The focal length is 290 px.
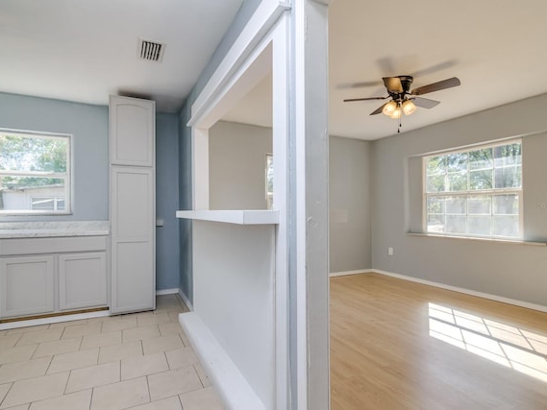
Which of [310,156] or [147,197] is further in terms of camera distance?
[147,197]

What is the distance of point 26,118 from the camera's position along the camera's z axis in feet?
10.7

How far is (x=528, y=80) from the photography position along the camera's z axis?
9.93ft

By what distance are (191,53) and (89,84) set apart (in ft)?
4.35

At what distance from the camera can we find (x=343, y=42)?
230 centimetres

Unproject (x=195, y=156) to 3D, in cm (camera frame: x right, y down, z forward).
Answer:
(-79, -48, 292)

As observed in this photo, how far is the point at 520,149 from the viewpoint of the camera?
3.71 metres

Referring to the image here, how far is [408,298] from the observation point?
3911mm

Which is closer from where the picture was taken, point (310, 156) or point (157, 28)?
point (310, 156)

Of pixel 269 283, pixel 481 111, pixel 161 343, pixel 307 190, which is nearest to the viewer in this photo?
pixel 307 190

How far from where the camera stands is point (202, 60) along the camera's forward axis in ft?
8.44

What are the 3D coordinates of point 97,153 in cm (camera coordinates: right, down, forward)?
(-220, -65, 359)

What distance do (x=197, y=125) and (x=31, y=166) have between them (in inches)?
85.2

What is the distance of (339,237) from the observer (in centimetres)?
531

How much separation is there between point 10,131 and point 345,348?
13.7ft

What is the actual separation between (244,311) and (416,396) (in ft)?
3.94

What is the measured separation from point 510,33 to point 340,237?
3.69 metres

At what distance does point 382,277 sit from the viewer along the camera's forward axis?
5.13m

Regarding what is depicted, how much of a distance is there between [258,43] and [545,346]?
3.32 meters

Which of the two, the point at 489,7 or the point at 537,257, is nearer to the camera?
the point at 489,7

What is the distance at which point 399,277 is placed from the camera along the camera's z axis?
512 cm

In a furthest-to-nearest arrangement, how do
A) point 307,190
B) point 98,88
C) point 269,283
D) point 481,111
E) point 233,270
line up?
point 481,111 > point 98,88 > point 233,270 > point 269,283 > point 307,190

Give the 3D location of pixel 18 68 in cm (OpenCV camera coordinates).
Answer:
(-235, -126, 263)
